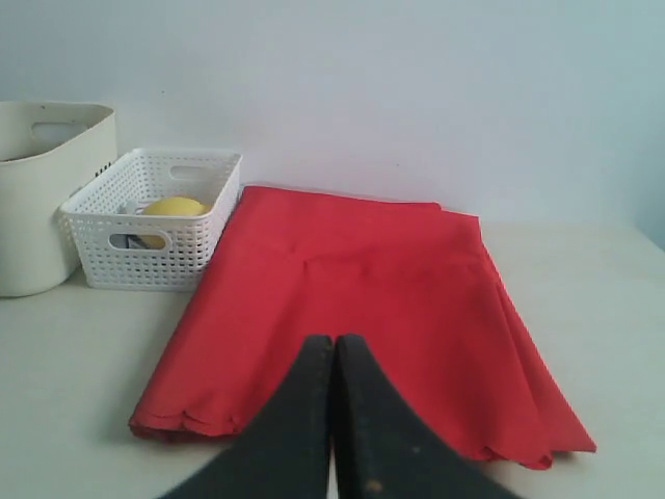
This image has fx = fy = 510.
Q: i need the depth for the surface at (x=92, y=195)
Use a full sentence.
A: The z-distance from the camera to the surface at (x=92, y=195) is 21.6 inches.
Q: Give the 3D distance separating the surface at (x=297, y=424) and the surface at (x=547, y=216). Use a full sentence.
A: The actual distance between the surface at (x=297, y=424) and the surface at (x=547, y=216) is close to 27.2 inches.
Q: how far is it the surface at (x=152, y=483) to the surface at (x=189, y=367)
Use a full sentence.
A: The actual distance between the surface at (x=152, y=483) and the surface at (x=189, y=367) is close to 3.4 inches.
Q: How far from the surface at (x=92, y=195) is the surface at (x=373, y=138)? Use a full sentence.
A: The distance of the surface at (x=373, y=138) from the surface at (x=92, y=195) is about 13.2 inches.
